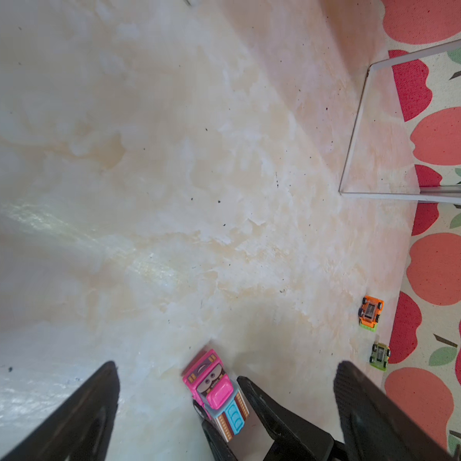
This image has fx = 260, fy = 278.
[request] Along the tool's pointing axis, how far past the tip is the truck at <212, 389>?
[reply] 5.5 cm
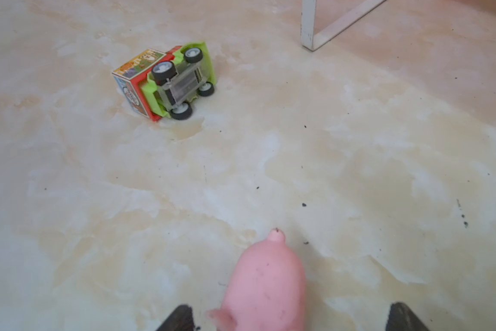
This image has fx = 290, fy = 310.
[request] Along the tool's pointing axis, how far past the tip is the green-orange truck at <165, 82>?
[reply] 10.4 cm
